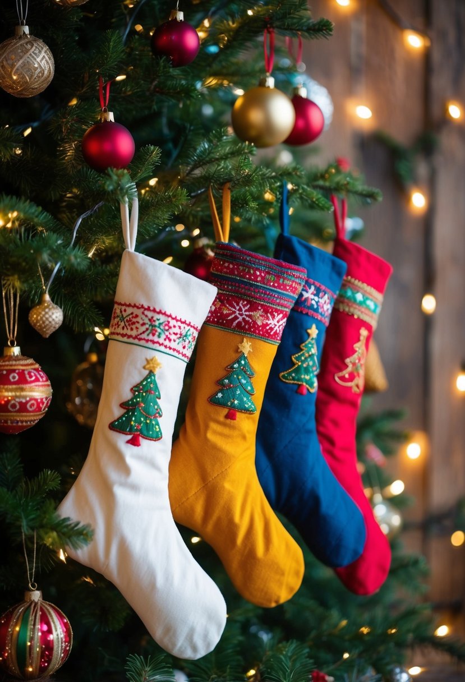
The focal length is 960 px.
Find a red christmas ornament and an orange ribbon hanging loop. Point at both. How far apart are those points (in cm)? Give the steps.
Red christmas ornament: pixel (107, 138), depth ≈ 99.3 cm
Orange ribbon hanging loop: pixel (226, 213), depth ≈ 109.7 cm
Gap across the image ≈ 13.9 cm
Depth gap = 109.7 - 99.3 = 10.4 cm
Total distance = √(gap across the image² + depth gap²) = √(13.9² + 10.4²) = 17.4 cm
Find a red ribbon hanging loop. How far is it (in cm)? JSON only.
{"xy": [269, 50], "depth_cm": 126.2}
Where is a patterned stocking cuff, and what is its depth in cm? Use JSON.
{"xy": [252, 293], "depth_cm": 110.3}
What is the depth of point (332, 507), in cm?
118.9
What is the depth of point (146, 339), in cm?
103.1
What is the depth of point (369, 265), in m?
1.259
